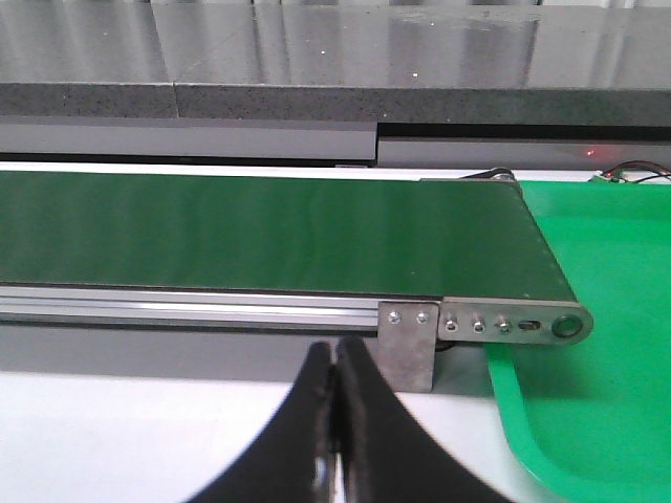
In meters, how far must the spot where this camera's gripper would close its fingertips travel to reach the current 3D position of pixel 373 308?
0.177

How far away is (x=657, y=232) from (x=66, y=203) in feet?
1.634

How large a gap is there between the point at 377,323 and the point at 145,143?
0.426 metres

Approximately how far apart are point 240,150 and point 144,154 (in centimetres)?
11.5

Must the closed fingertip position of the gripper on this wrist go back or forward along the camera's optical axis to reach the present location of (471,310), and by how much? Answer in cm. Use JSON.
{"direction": "forward", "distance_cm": 16.6}

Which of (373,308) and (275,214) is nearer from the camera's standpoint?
(373,308)

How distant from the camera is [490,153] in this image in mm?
592

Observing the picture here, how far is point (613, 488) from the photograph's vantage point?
0.232 metres

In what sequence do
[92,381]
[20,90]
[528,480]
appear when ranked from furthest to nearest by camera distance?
1. [20,90]
2. [92,381]
3. [528,480]

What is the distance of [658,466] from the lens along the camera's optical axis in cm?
27.2

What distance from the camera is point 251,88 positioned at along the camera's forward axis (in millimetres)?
550

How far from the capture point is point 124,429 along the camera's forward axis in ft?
0.975

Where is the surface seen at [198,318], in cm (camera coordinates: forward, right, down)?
(30.2, -7.8, 4.6)

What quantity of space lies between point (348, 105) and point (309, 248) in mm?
272

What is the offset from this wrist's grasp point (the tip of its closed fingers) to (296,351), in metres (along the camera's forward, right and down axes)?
(0.235, -0.028, 0.044)

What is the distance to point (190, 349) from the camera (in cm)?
35.4

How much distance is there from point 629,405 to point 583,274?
0.136 meters

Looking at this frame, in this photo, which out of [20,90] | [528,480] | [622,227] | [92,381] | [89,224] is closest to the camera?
[528,480]

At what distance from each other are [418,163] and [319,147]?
11.9 centimetres

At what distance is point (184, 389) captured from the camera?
1.059ft

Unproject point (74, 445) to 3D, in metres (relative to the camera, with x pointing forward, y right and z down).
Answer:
(0.288, -0.142, 0.114)

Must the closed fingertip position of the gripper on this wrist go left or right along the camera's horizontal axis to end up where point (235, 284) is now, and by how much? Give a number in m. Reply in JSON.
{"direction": "left", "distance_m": 0.059}

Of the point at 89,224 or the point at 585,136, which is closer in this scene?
the point at 89,224

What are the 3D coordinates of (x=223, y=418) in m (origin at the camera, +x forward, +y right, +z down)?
(0.304, -0.063, 0.105)

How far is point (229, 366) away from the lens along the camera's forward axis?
0.340 meters

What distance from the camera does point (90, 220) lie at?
36.1 cm

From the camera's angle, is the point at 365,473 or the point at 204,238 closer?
the point at 365,473
